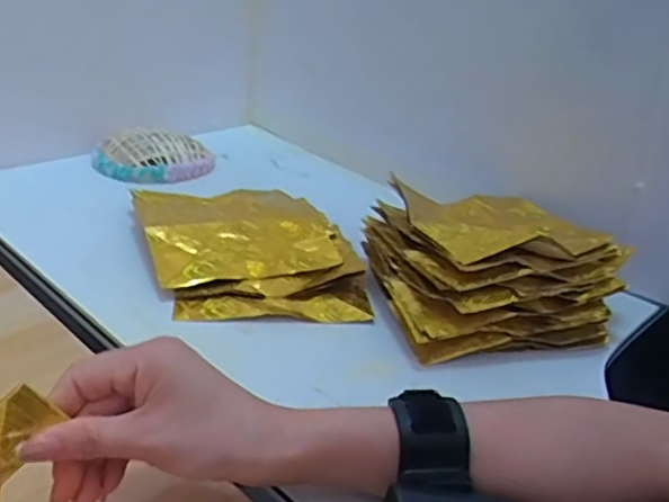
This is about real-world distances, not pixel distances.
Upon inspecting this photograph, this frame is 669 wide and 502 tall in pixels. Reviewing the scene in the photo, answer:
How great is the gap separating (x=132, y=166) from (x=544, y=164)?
478 millimetres

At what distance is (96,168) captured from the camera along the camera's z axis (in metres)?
0.716

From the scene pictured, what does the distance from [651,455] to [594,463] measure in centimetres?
2.9

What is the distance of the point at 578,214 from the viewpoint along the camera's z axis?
0.865 meters

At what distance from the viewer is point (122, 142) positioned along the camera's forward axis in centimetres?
71.7

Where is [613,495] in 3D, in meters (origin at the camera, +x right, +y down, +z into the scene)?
(0.138, 0.121, 0.334)

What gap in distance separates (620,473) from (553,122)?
1.530 ft

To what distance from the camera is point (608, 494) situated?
1.099ft

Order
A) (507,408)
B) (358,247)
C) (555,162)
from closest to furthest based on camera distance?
(507,408) → (358,247) → (555,162)

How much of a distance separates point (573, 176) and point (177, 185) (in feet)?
1.503

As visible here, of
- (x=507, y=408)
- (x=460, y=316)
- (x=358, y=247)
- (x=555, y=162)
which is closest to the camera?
(x=507, y=408)

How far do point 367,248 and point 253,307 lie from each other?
10.9cm

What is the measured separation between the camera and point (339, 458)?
0.325 m

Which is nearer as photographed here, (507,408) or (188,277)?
(507,408)

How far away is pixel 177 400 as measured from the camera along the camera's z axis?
0.307 meters

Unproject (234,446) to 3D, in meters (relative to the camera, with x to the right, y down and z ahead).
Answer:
(-0.046, 0.090, 0.312)

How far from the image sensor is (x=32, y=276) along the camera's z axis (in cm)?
53.1

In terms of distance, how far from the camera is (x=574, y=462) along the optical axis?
339 millimetres

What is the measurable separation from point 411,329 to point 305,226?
6.60 inches

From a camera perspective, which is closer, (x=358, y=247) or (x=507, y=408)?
(x=507, y=408)

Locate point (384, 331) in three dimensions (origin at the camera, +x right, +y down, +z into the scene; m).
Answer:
(0.037, 0.059, 0.497)

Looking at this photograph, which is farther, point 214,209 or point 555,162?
point 555,162

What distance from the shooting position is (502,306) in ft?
1.538
